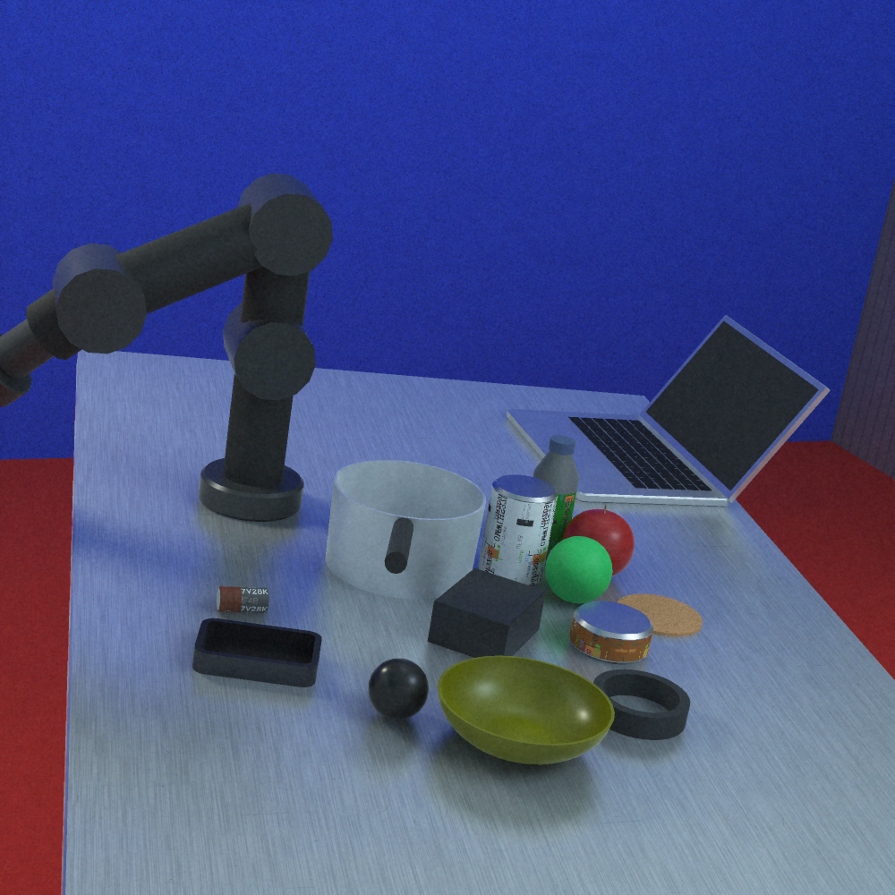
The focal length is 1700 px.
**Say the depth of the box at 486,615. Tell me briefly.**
About 1.71 m.

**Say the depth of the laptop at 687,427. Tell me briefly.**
About 2.41 m.

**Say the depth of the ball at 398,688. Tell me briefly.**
About 1.55 m.

